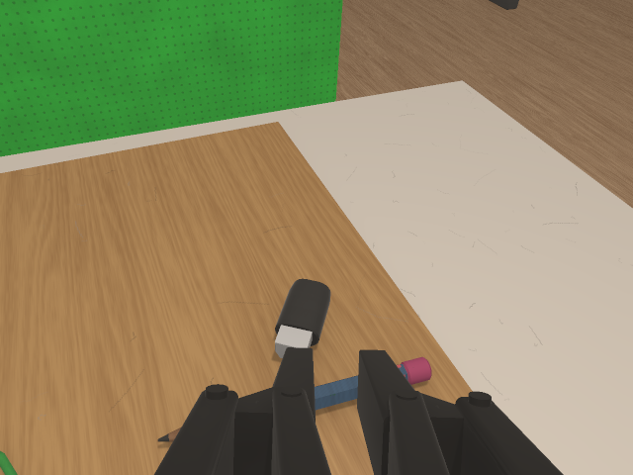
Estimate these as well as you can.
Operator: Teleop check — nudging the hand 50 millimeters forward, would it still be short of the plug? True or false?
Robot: true
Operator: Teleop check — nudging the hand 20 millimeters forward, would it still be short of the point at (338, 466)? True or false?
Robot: true
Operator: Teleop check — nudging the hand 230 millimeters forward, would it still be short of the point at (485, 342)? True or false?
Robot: false
